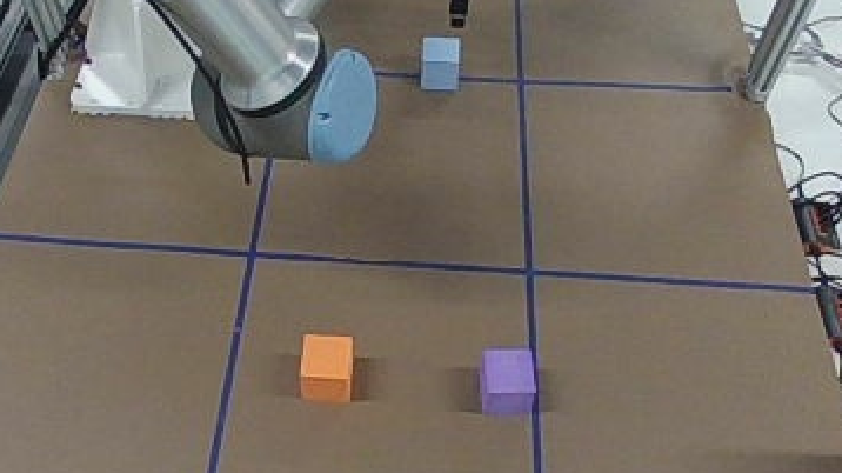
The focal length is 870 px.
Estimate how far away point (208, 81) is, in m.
0.948
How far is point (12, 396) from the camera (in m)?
1.118
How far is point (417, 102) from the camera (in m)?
1.429
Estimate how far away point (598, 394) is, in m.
1.122
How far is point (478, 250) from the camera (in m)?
1.255
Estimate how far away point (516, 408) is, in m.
1.101
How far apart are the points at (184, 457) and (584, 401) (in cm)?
51.0
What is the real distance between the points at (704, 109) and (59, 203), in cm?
103.0
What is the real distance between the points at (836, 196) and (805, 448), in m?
0.485
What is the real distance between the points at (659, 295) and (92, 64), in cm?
97.7
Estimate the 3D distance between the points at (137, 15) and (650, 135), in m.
0.827
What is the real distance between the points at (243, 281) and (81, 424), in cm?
29.0
